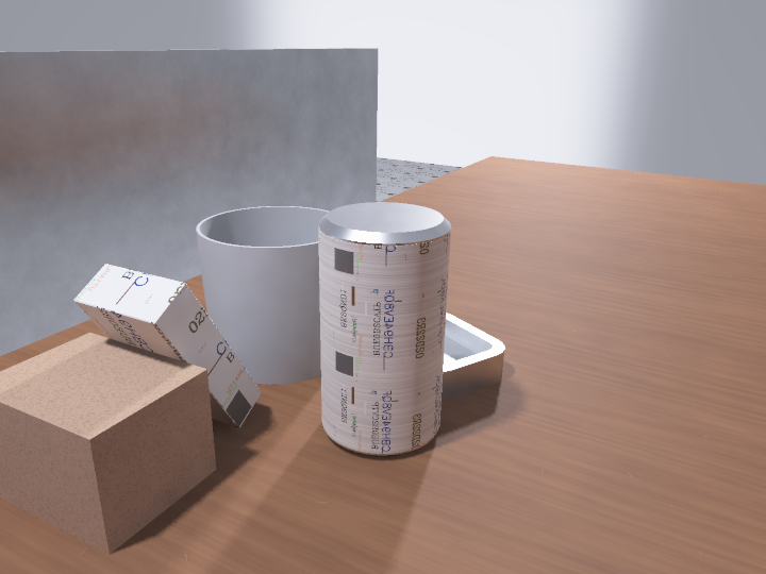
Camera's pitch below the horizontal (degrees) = 21°
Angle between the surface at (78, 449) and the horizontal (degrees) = 90°
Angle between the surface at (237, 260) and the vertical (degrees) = 1°
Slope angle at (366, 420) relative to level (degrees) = 90°
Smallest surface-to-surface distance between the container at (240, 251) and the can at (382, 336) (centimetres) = 3 centimetres
